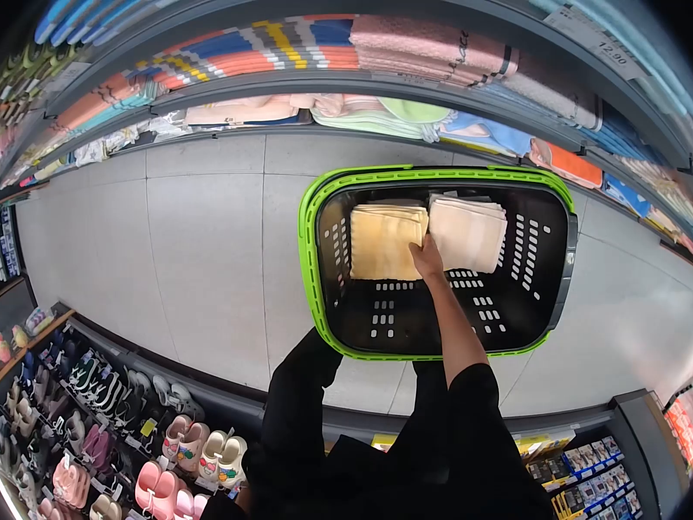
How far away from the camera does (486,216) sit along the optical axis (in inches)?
22.49

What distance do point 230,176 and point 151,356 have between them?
1.283 meters

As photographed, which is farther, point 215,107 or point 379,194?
point 379,194

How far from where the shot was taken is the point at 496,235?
58.1cm

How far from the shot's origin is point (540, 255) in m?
0.455

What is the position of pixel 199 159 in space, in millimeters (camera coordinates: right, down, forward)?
(-544, -386, 831)

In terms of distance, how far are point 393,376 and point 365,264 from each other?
26.69 inches

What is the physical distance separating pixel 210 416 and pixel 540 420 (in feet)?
6.090

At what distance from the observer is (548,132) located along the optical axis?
347mm

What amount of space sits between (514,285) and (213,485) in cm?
129.5

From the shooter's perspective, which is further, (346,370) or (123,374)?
(123,374)

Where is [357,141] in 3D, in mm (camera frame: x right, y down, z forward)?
(36, -367, 760)

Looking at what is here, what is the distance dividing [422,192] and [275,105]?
0.470m

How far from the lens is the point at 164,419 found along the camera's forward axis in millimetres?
948

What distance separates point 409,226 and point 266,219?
20.30 inches

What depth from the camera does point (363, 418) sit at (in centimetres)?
119.8

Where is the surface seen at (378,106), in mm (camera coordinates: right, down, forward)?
(71, -339, 513)

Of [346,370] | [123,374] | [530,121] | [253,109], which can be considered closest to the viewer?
[530,121]

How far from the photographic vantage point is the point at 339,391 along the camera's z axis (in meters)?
1.133

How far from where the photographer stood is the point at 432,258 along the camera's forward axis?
0.542m

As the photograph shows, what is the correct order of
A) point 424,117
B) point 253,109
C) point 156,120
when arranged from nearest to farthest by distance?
point 424,117, point 253,109, point 156,120

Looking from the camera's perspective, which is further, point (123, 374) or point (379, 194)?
point (123, 374)

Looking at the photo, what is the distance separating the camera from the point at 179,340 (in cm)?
117.6
